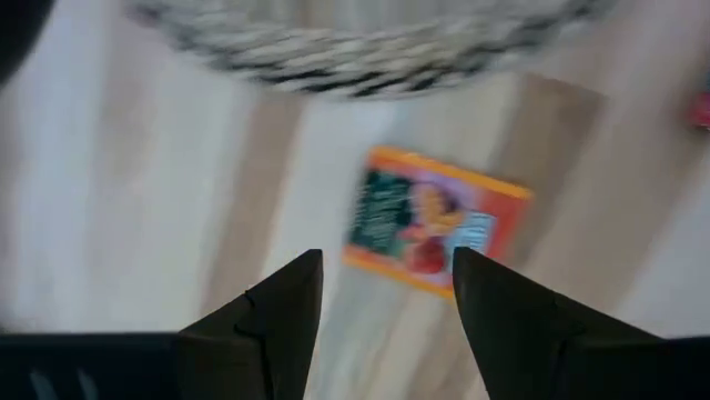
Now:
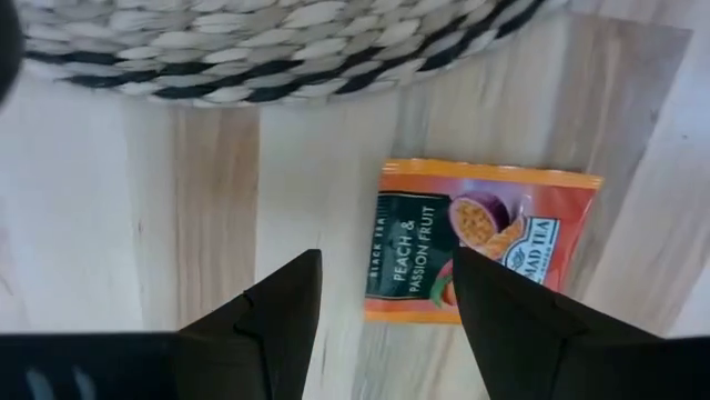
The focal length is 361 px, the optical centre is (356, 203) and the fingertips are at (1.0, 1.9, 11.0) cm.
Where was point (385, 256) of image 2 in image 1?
[366, 218]
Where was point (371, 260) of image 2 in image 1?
[355, 217]
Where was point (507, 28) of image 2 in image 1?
[472, 72]
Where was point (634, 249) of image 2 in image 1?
[558, 256]
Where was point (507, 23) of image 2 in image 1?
[468, 70]
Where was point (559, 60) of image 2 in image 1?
[509, 100]
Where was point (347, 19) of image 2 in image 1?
[367, 52]
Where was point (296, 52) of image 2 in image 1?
[335, 66]
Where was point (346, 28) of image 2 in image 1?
[365, 57]
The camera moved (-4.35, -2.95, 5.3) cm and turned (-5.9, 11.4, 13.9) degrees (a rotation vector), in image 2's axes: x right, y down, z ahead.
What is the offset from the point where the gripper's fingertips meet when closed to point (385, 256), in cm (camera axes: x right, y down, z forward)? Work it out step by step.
Match in image 1: (366, 218)
Lens distortion: small
With the camera's turn undone = (366, 218) rotated by (5.9, -11.4, -13.9) degrees = (293, 187)
Shift in x = 293 − 385 = -92 px
Pixels from centre = 293 − 356 = -63 px
Depth = (focal length × move right − pixels from centre × move ahead) / shift = (361 × (-4.35) − (-63) × 5.3) / (-92) = (-1570.35 − (-333.9)) / (-92) = -1236.45 / (-92) = 13.4 cm
Right of the camera = (x − centre x) × depth / focal length = (385 − 356) × 13.4 / 361 = 1.1 cm
Down from the camera = (y − centre y) × depth / focal length = (256 − 203) × 13.4 / 361 = 2.0 cm
From the fingertips = (right, down, depth) − fingertips = (1.1, 2.0, 13.4) − (1.0, 1.9, 11.0) = (0.1, 0.1, 2.4) cm
Between the fingers? no
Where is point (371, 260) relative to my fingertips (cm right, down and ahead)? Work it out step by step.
Match in image 1: (355, 217)
Lens distortion: small
With the camera's turn undone = (355, 217) rotated by (5.9, -11.4, -13.9) degrees = (282, 189)
Shift in x = 282 − 371 = -89 px
Pixels from centre = 282 − 356 = -74 px
Depth = (focal length × move right − pixels from centre × move ahead) / shift = (361 × (-4.35) − (-74) × 5.3) / (-89) = (-1570.35 − (-392.2)) / (-89) = -1178.15 / (-89) = 13.2 cm
Right of the camera = (x − centre x) × depth / focal length = (371 − 356) × 13.2 / 361 = 0.5 cm
Down from the camera = (y − centre y) × depth / focal length = (260 − 203) × 13.2 / 361 = 2.1 cm
From the fingertips = (right, down, depth) − fingertips = (0.5, 2.1, 13.2) − (1.0, 1.9, 11.0) = (-0.5, 0.2, 2.2) cm
Between the fingers? no
